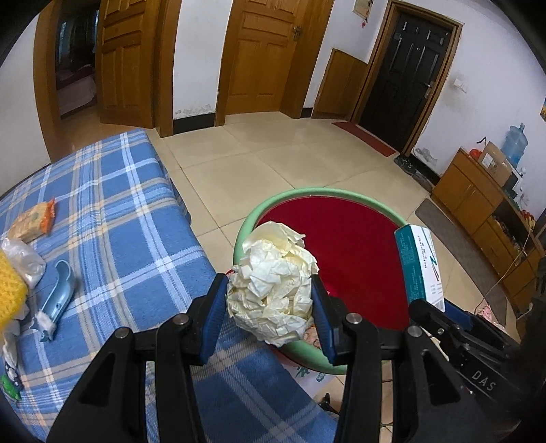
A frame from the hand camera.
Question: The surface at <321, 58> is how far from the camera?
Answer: about 153.5 cm

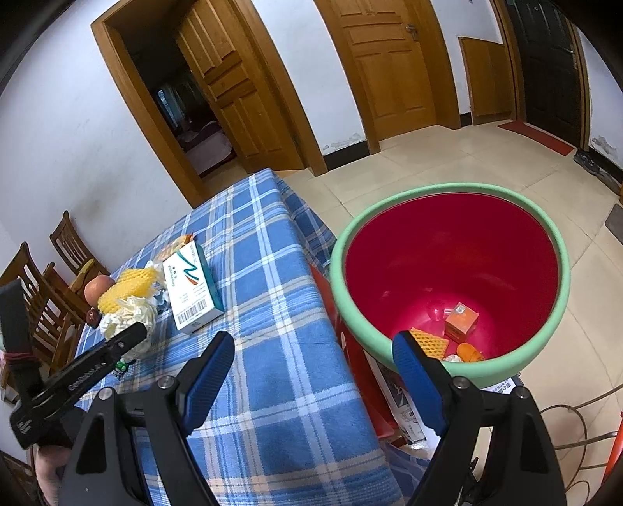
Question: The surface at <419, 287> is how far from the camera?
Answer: about 37.7 cm

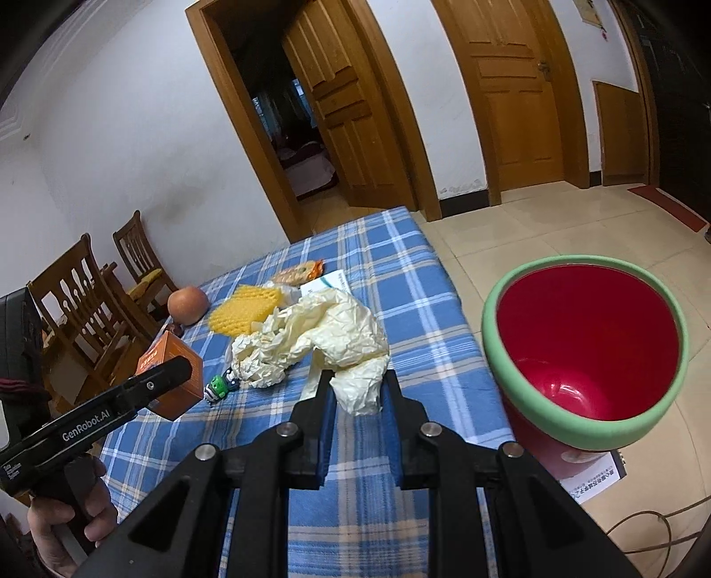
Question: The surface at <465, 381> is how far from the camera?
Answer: about 18.9 cm

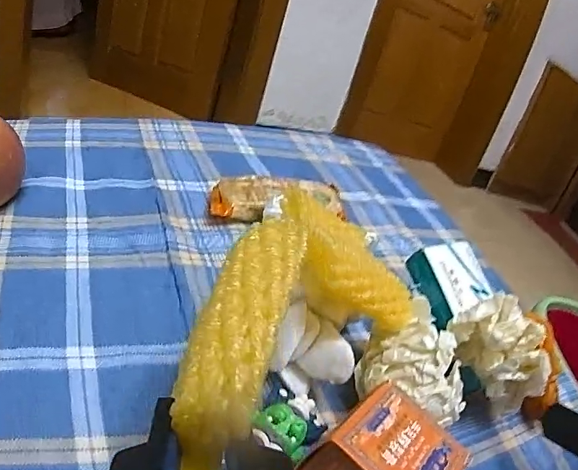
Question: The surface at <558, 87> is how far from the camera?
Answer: about 212.3 cm

